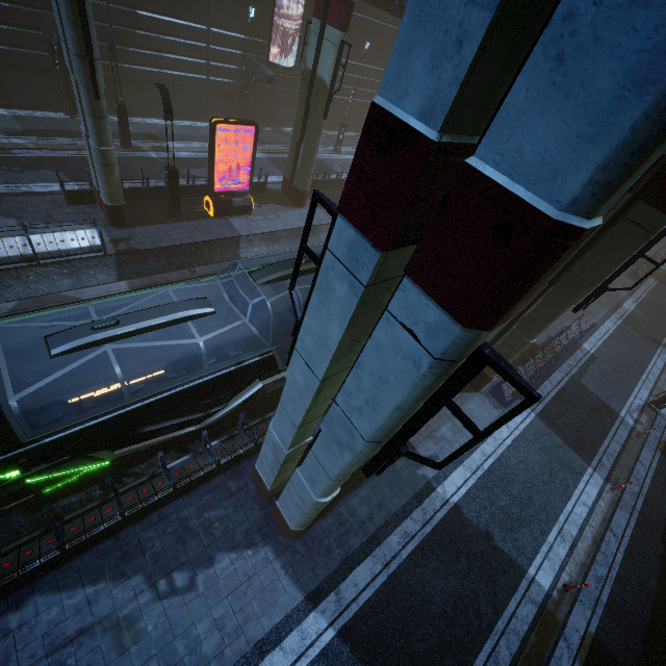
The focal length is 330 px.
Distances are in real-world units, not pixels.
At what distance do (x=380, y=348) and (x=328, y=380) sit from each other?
1.73 m

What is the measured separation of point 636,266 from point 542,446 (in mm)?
31602

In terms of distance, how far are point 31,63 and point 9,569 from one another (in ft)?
85.1

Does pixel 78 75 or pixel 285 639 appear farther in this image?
pixel 78 75

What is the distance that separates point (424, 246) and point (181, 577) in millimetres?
9806

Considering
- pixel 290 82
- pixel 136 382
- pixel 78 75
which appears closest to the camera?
pixel 136 382

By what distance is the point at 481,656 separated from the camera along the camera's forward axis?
9.00m

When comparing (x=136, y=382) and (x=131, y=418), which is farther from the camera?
(x=131, y=418)

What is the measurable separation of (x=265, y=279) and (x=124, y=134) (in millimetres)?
18765

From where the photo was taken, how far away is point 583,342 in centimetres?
2123

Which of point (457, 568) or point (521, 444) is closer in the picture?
point (457, 568)

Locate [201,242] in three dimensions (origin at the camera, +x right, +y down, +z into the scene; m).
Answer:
(-6.75, -4.62, 17.08)

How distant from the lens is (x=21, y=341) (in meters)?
7.67

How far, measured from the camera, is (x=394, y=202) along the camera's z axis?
10.4 ft

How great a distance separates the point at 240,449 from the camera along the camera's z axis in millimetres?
9797

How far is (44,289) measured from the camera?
1343 centimetres

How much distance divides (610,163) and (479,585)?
40.1ft

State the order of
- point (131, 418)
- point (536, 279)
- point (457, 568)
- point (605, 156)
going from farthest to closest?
1. point (457, 568)
2. point (131, 418)
3. point (536, 279)
4. point (605, 156)

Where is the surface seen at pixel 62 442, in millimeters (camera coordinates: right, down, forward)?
(-5680, 2309, 7004)

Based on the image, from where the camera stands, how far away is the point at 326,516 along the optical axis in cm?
1017

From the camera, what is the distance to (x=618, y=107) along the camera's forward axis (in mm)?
1874

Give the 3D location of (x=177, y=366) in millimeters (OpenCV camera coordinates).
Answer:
(-4070, 885, 8711)

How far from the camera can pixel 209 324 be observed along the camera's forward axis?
9922mm
